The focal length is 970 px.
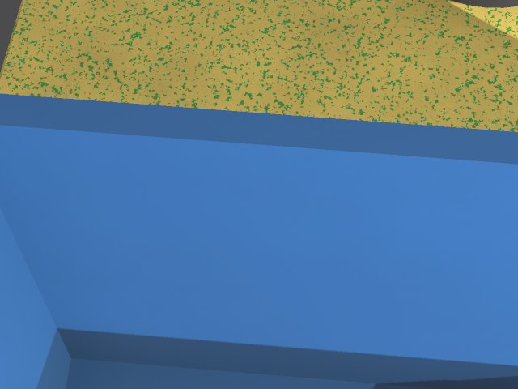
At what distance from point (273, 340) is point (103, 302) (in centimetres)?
8.0

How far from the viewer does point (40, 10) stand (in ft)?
1.976

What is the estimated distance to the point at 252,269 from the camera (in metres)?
0.378

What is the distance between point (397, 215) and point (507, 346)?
130mm

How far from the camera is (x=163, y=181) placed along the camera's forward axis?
322 millimetres

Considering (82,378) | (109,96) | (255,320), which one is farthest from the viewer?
(109,96)

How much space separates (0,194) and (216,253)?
0.271ft

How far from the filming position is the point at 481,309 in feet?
1.290

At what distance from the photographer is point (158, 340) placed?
457 mm

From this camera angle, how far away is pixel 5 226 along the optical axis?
0.357 meters

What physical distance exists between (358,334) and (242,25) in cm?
24.4

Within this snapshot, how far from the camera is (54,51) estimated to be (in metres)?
0.587

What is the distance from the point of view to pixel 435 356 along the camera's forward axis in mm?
445

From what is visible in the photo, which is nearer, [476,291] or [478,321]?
[476,291]

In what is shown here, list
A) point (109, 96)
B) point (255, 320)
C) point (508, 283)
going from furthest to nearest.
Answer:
1. point (109, 96)
2. point (255, 320)
3. point (508, 283)

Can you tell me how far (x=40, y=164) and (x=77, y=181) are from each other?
0.56 inches

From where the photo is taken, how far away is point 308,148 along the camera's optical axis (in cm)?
29.7

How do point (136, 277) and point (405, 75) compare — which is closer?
point (136, 277)

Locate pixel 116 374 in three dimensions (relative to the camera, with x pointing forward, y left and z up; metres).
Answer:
(0.486, 0.071, -0.090)

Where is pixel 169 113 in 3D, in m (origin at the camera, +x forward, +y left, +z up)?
(0.303, 0.028, 0.025)

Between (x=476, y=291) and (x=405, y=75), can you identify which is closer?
(x=476, y=291)

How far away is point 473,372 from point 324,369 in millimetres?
71

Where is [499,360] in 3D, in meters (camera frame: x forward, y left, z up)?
(0.442, -0.110, -0.076)
